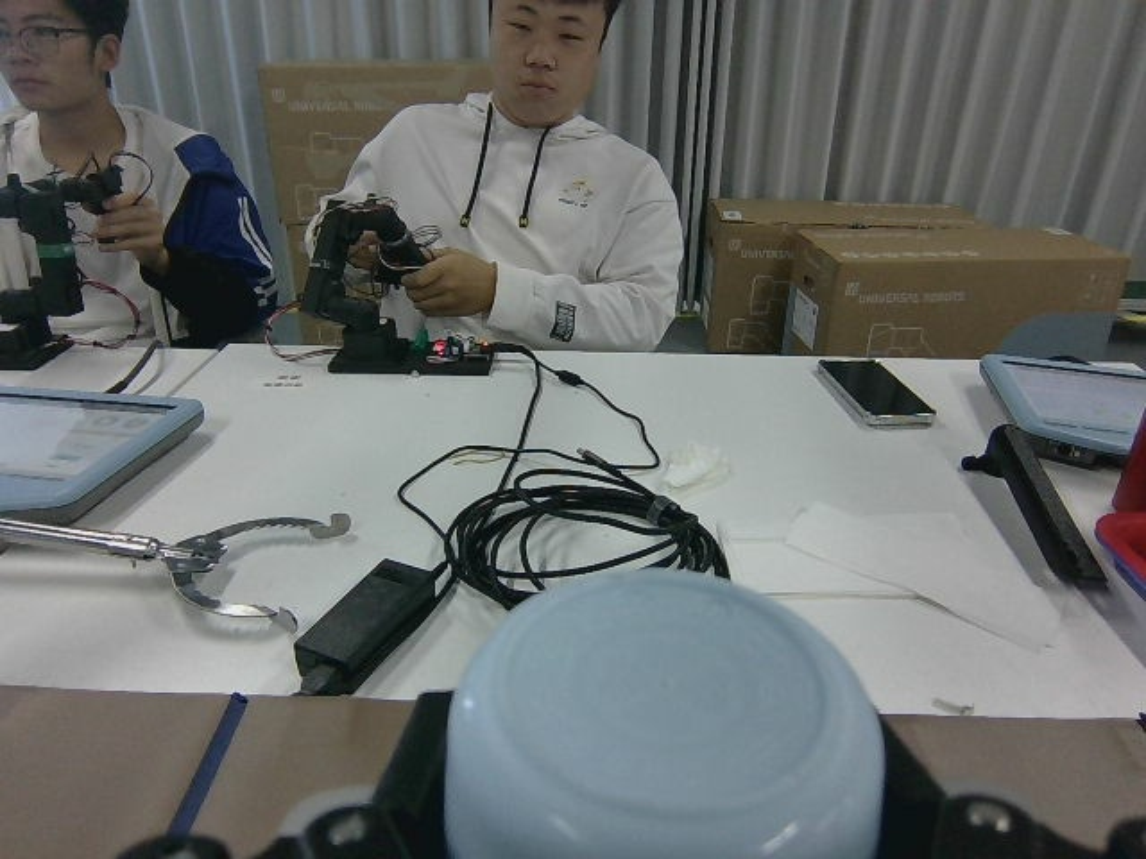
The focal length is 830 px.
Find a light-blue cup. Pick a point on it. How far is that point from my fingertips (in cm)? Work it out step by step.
Where the fingertips would meet: at (637, 729), depth ≈ 16.0 cm
Light-blue cup: at (647, 714), depth ≈ 11.1 cm
Ahead = object depth − fingertip depth = 11.1 − 16.0 = -4.9 cm
Right of the fingertips ≈ -0.2 cm
Down from the fingertips ≈ -2.0 cm
Straight-line distance = √(ahead² + right² + down²) = √((-4.9)² + (-0.2)² + (-2.0)²) = 5.3 cm
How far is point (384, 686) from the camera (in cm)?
55.9
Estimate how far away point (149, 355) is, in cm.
103.6
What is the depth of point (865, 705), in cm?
11.3
